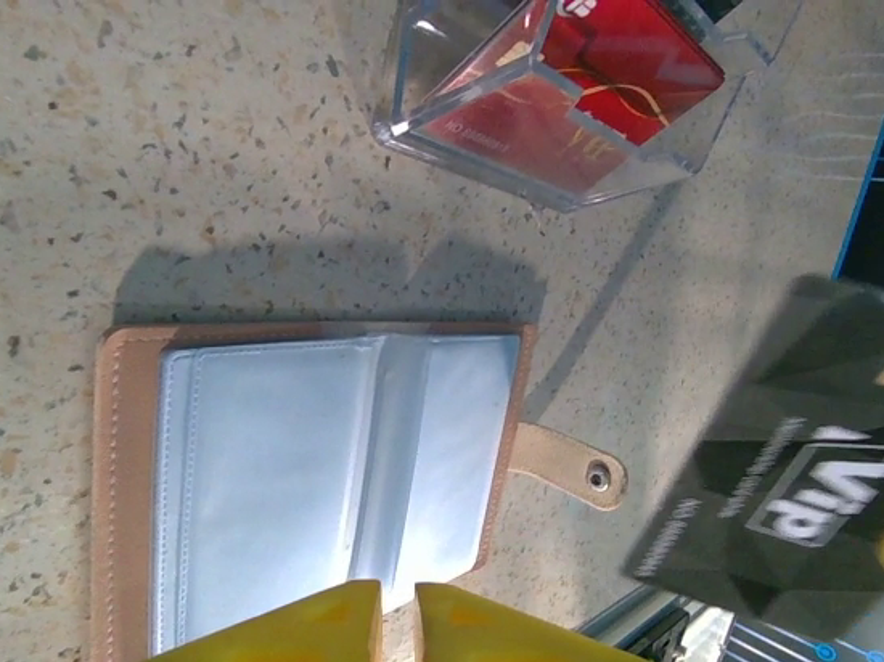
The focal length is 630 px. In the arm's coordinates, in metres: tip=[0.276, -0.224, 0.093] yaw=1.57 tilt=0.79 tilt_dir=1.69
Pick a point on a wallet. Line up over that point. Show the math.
Wallet: pixel (283, 461)
Spot straight below the gripper: (172, 451)
Gap right in the image ≈ 0.028 m
Gap up in the image ≈ -0.013 m
Image right, in the arm's axes = (cos(yaw), sin(yaw)) = (cos(1.57), sin(1.57)) = (0.001, 1.000)
Image up, in the arm's axes = (-sin(yaw), cos(yaw)) = (-1.000, 0.001)
Move = gap right · image right + gap up · image up = 0.028 · (0.001, 1.000) + (-0.013) · (-1.000, 0.001) = (0.013, 0.028) m
New position = tip + move = (0.276, -0.224) + (0.013, 0.028) = (0.289, -0.196) m
Length of the move = √(0.013² + 0.028²) = 0.031 m
Lined up before moving (within 0.02 m)? 0.031 ≥ 0.02, so no
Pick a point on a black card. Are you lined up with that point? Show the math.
Black card: pixel (772, 521)
Spot straight below the gripper: (172, 451)
Gap right in the image ≈ 0.099 m
Gap up in the image ≈ -0.019 m
Image right, in the arm's axes = (cos(yaw), sin(yaw)) = (cos(1.57), sin(1.57)) = (0.001, 1.000)
Image up, in the arm's axes = (-sin(yaw), cos(yaw)) = (-1.000, 0.001)
Move = gap right · image right + gap up · image up = 0.099 · (0.001, 1.000) + (-0.019) · (-1.000, 0.001) = (0.019, 0.099) m
New position = tip + move = (0.276, -0.224) + (0.019, 0.099) = (0.295, -0.125) m
Length of the move = √(0.019² + 0.099²) = 0.101 m
Lined up (within 0.02 m)? 0.101 ≥ 0.02, so no
